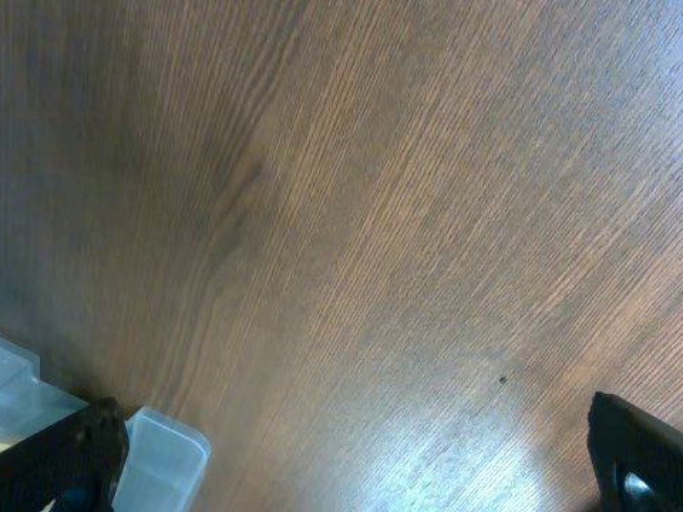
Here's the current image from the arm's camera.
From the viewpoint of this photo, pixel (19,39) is 28.3 centimetres away.
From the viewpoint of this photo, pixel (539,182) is 23.9 centimetres away.
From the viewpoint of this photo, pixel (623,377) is 27.3 centimetres away.
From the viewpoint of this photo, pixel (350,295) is 29.8 centimetres away.
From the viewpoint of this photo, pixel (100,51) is 27.3 centimetres away.
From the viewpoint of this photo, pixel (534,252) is 25.5 centimetres away.
